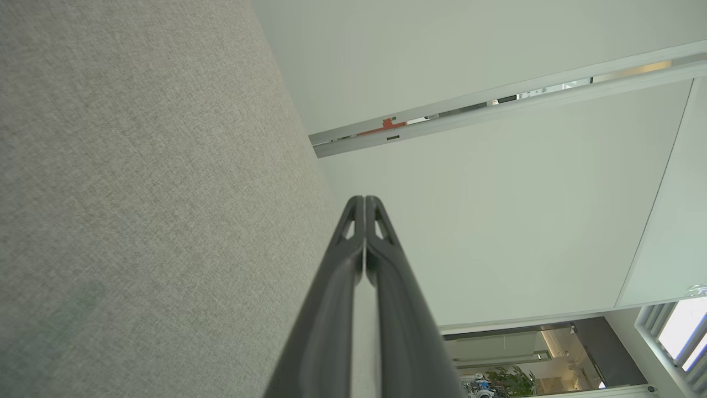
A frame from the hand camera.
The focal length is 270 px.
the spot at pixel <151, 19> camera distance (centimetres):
18.4
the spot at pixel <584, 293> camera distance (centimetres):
101.9
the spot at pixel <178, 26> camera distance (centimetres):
20.7
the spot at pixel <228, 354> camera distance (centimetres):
19.7
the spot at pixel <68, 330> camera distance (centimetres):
11.6
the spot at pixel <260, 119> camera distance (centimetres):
29.9
